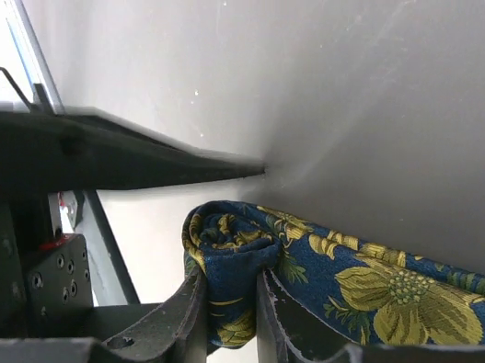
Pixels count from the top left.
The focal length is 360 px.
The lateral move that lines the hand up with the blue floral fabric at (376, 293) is 44mm to the right.
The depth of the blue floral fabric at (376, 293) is 110mm.
